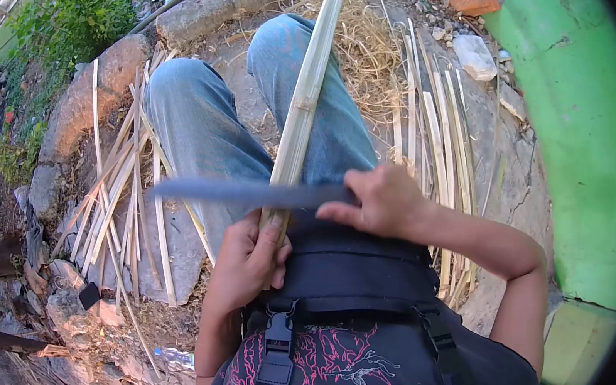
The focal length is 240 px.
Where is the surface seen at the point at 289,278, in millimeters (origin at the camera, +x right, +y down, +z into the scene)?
(-19, 97, 258)

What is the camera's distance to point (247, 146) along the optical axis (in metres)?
0.35

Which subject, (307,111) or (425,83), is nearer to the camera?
(307,111)

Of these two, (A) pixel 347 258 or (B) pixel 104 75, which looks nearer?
(A) pixel 347 258

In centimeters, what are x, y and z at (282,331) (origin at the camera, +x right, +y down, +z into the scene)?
(-2.3, 14.6, 21.8)

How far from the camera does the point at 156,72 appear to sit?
27.6cm

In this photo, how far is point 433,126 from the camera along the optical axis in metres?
0.79

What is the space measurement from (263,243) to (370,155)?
0.21m

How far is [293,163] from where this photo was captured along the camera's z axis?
0.27m

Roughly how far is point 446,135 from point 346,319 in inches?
30.92

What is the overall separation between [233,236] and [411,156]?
2.404 ft

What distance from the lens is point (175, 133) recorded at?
0.29m

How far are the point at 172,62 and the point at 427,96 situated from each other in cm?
87.5

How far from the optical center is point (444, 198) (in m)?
0.76

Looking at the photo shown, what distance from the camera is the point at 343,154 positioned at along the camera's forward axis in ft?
1.09

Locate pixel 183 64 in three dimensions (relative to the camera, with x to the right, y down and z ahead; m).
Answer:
(-0.181, -0.190, 0.279)

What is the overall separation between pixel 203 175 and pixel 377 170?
23.6 centimetres

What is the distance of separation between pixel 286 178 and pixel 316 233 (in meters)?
0.09

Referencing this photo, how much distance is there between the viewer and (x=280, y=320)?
0.740 feet

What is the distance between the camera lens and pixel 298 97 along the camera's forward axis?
11.07 inches

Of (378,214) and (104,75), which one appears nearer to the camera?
(378,214)
